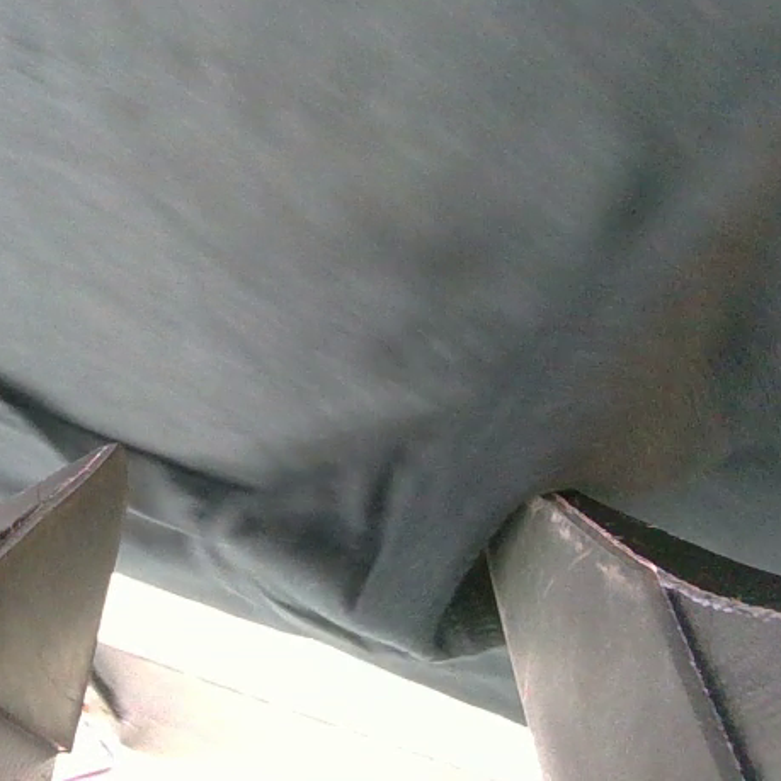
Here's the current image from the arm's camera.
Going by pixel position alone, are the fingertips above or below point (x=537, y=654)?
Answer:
above
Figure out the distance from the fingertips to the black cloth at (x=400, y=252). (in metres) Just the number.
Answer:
0.054
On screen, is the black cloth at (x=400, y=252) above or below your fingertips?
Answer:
above
